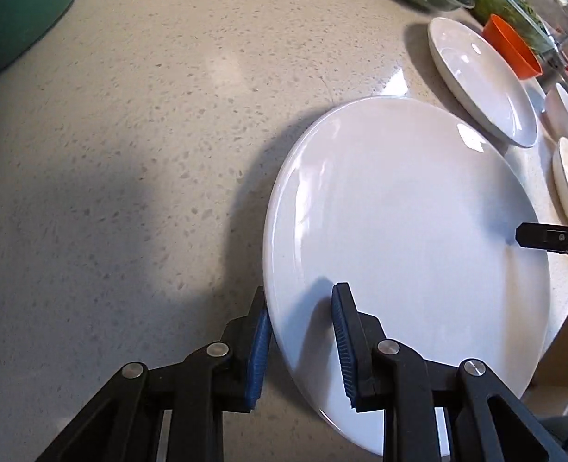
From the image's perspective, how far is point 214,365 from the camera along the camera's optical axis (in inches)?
2.90

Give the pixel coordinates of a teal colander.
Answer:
(1, 13)

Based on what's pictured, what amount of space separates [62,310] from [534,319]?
0.347 meters

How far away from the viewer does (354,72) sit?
216 millimetres

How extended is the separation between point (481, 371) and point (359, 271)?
9.5cm

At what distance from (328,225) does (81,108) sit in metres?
0.186

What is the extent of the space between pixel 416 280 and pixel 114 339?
0.182 metres

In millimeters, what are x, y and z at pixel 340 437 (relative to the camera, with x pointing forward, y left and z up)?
(144, -33, -128)

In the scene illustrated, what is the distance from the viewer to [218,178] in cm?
16.7

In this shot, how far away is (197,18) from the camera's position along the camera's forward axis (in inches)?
7.52

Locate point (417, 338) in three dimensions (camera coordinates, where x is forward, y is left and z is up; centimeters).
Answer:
(15.3, -8.0, -6.6)

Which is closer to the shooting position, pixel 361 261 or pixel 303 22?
pixel 361 261

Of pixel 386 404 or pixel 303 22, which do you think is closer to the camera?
pixel 386 404

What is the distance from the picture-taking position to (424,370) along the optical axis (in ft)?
0.218

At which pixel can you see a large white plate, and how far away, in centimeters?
(403, 226), 17.3 centimeters

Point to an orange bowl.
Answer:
(512, 47)

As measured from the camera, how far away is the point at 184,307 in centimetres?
14.6

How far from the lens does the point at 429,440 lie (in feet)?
0.145

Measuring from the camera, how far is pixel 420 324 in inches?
6.21

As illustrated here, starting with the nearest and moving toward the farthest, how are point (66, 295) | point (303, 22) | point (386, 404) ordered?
point (386, 404) → point (66, 295) → point (303, 22)
